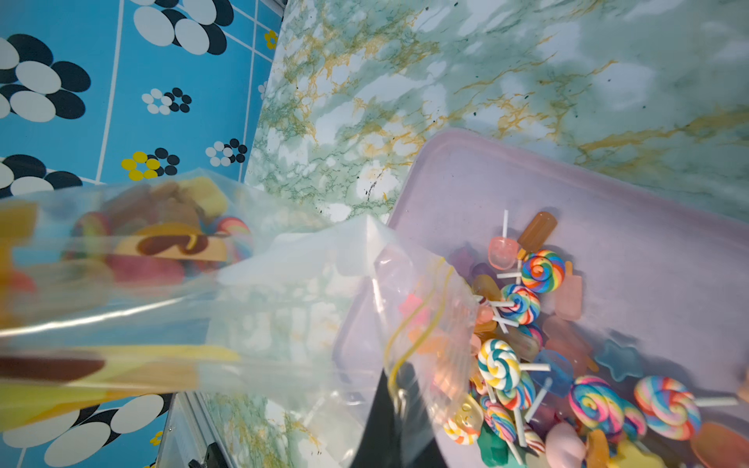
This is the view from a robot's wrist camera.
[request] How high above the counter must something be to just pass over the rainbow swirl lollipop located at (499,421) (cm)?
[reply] 3.0cm
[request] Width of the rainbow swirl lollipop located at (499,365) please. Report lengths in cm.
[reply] 2.5cm
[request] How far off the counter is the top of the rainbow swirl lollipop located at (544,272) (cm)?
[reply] 1.6cm
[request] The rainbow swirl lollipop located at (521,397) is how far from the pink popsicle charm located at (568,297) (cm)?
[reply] 6.7cm
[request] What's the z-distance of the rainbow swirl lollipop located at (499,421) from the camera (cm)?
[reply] 16.9cm
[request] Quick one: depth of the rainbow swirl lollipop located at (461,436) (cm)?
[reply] 18.7cm
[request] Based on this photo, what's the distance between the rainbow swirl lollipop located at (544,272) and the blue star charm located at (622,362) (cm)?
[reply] 6.2cm
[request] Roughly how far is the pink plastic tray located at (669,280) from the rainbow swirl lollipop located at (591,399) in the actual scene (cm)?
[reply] 7.7cm
